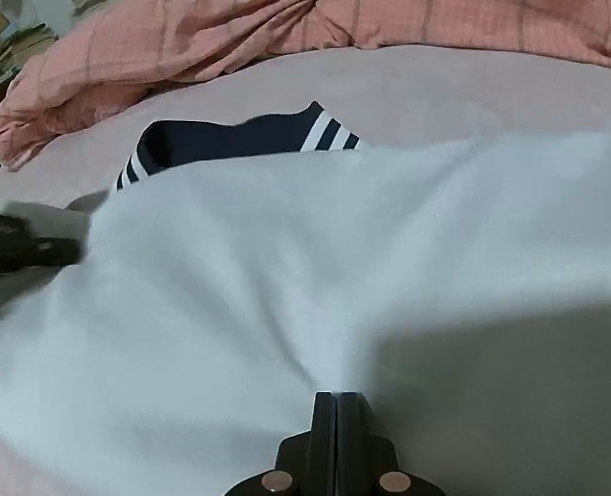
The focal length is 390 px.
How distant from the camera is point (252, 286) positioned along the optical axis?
6.19 inches

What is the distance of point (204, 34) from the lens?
1.614ft

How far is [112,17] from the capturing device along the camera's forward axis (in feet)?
1.536

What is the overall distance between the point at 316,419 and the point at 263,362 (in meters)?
0.039

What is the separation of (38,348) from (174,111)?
1.161 ft

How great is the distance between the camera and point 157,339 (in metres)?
0.152

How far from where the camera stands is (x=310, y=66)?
0.438 metres

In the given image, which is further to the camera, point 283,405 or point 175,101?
point 175,101

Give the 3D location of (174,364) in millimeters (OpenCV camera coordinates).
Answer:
(-53, 45, 142)

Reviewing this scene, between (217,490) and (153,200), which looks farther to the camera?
(153,200)

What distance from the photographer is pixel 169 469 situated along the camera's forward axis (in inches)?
4.58

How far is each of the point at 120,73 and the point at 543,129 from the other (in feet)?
1.752

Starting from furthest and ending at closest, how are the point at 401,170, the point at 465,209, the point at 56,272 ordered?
the point at 56,272
the point at 401,170
the point at 465,209

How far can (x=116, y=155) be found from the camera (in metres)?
0.398

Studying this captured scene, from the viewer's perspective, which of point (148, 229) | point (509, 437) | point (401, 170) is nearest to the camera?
point (509, 437)

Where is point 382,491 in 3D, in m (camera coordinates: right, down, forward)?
(0.016, 0.051, 0.068)

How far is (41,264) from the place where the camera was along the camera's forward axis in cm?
23.8

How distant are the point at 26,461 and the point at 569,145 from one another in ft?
1.011

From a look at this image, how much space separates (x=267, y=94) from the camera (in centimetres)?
39.0

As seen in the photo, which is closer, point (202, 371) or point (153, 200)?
point (202, 371)

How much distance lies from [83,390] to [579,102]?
0.404 m

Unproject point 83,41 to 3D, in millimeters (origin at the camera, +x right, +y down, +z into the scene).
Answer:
(-345, -334, 465)

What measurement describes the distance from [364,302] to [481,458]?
68mm
